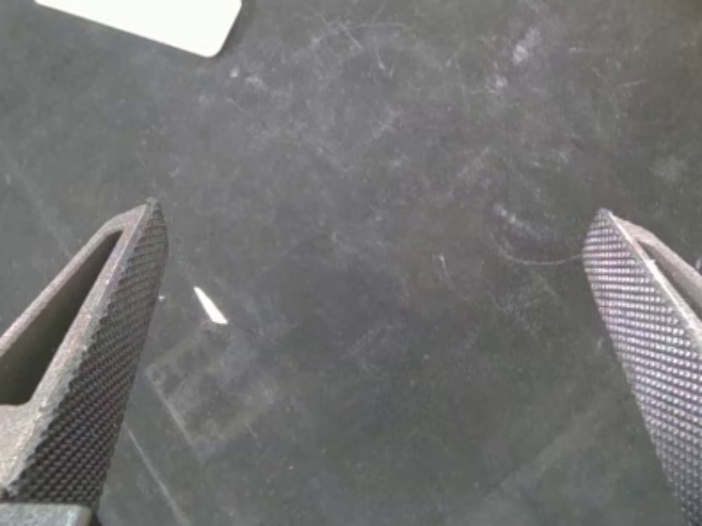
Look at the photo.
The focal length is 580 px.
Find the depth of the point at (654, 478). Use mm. 217
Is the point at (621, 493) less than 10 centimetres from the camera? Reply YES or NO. NO
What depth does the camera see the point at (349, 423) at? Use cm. 24.0
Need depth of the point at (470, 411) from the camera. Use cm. 23.3
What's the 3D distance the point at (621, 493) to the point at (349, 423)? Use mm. 105
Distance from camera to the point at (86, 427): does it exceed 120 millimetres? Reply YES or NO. NO
